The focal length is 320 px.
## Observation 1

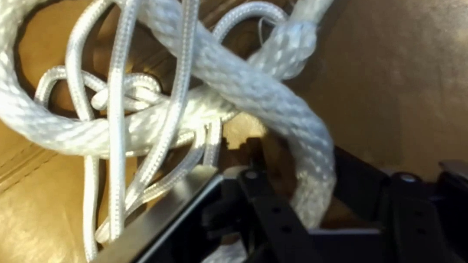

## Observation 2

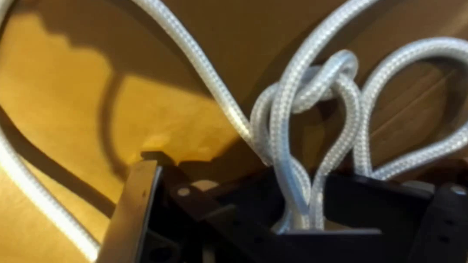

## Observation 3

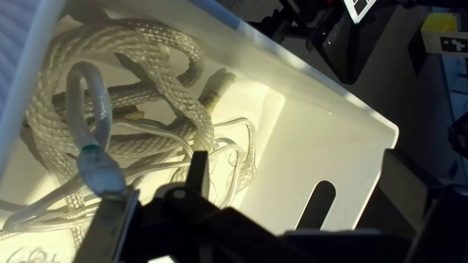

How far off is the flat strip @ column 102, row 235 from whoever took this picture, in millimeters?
94
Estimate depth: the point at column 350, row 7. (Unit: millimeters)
392
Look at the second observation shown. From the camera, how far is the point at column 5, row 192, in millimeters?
136
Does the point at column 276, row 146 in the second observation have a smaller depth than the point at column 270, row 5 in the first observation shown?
yes
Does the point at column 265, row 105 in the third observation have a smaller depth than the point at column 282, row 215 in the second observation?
no
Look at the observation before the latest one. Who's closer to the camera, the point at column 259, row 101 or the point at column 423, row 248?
point at column 423, row 248
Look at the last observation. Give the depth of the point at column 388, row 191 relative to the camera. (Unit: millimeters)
155
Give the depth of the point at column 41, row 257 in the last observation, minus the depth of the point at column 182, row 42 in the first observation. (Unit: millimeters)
150
